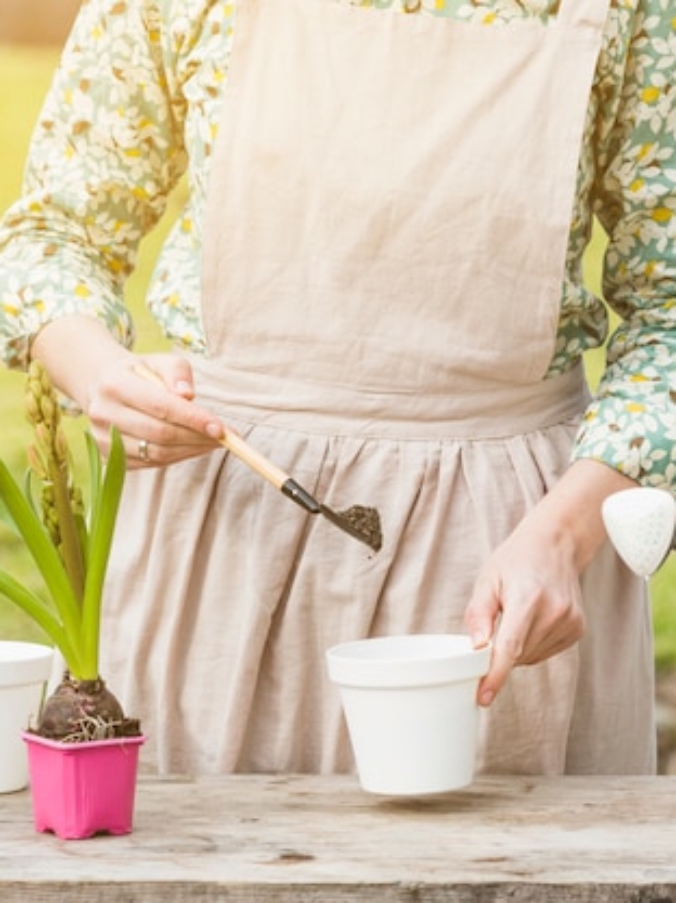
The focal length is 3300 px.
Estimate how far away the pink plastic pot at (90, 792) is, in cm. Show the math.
Endpoints: (22, 739), (144, 739)
Actual size ≈ 8.6 cm
Apparent size = 144 − 22 = 122 px
Depth = focal length × actual size ÷ apparent size = 3300 × 8.6 ÷ 122 = 232.6 cm
